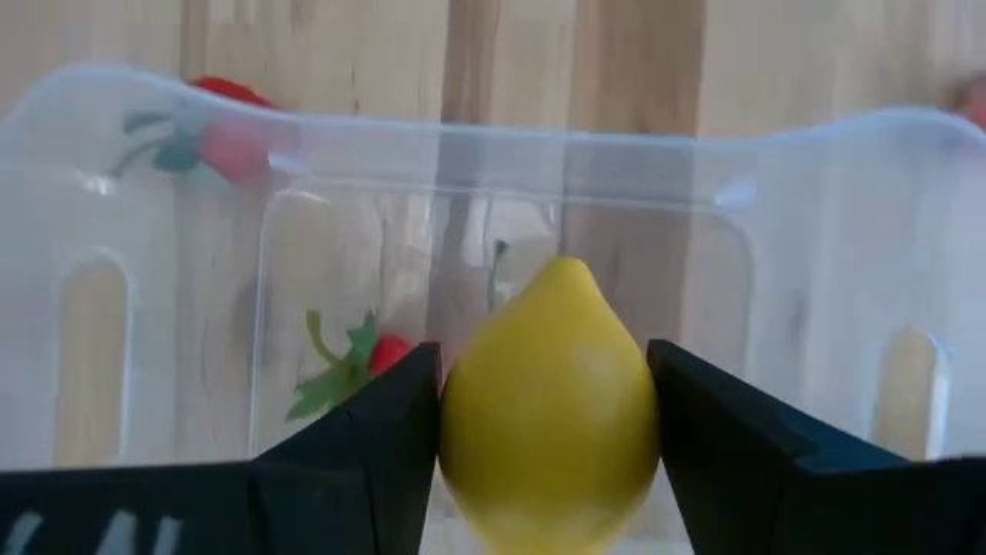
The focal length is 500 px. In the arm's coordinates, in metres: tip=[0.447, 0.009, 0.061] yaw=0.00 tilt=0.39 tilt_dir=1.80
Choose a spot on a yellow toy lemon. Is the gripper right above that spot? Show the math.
Yellow toy lemon: pixel (549, 398)
Spot straight below the gripper: (551, 363)
Error right in the picture ≈ 0.000 m
Error up in the picture ≈ -0.002 m
Picture right, in the arm's axes = (cos(yaw), sin(yaw)) = (cos(0.00), sin(0.00)) = (1.000, 0.000)
Picture up, in the arm's axes = (-sin(yaw), cos(yaw)) = (0.000, 1.000)
Move = error right × picture right + error up × picture up = 0.000 × (1.000, 0.000) + (-0.002) × (0.000, 1.000) = (0.000, -0.002) m
Goal = tip + move = (0.447, 0.009) + (0.000, -0.002) = (0.447, 0.007) m
Length of the move = √(0.000² + (-0.002)²) = 0.002 m
Lined up (within 0.02 m)? 0.002 < 0.02, so yes
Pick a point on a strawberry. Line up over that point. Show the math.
Strawberry: pixel (389, 347)
Spot straight below the gripper: (551, 363)
Error right in the picture ≈ -0.056 m
Error up in the picture ≈ -0.005 m, ignoring height (the point only appears above the landing spot because of the viewpoint)
Picture right, in the arm's axes = (cos(yaw), sin(yaw)) = (cos(0.00), sin(0.00)) = (1.000, 0.000)
Picture up, in the arm's axes = (-sin(yaw), cos(yaw)) = (0.000, 1.000)
Move = error right × picture right + error up × picture up = -0.056 × (1.000, 0.000) + (-0.005) × (0.000, 1.000) = (-0.056, -0.005) m
Goal = tip + move = (0.447, 0.009) + (-0.056, -0.005) = (0.391, 0.004) m
Length of the move = √((-0.056)² + (-0.005)²) = 0.056 m
Lined up already (within 0.02 m)? 0.056 ≥ 0.02, so no
